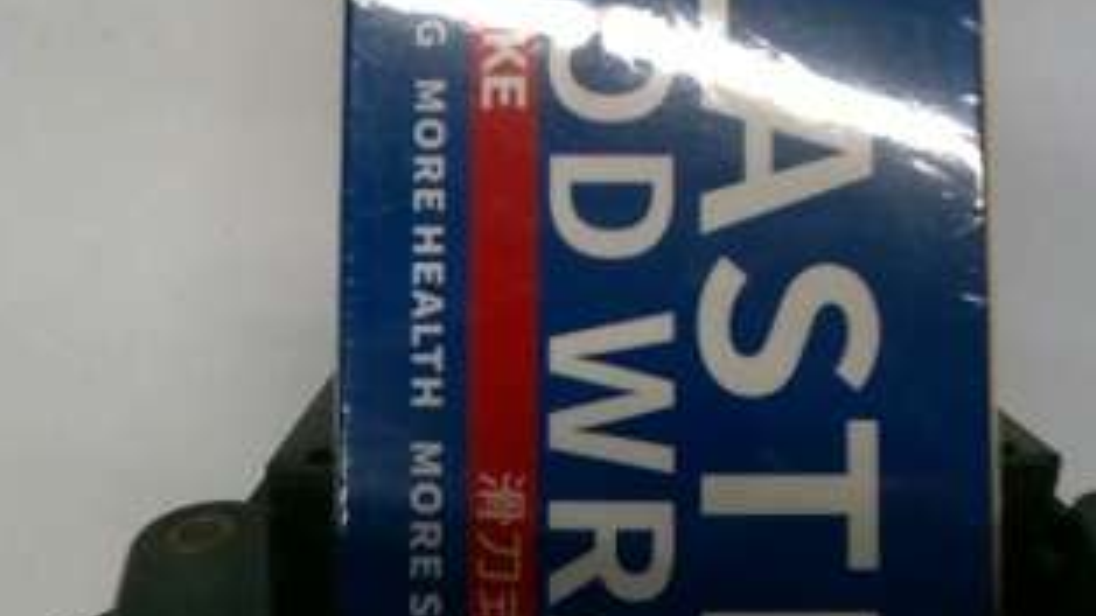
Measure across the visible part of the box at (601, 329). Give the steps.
Real size: about 4.6 cm
Endpoints: (344, 329), (985, 329)
Size in pixels = 985 - 344 = 641 px
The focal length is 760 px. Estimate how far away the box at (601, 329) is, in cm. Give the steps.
Distance = focal length * real size / size in pixels = 760 * 4.6 / 641 = 5.5 cm
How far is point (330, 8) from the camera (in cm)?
11.3
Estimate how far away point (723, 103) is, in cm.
5.5
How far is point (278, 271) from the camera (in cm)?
11.2
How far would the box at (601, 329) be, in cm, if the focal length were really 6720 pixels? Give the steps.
Distance = focal length * real size / size in pixels = 6720 * 4.6 / 641 = 48.2 cm
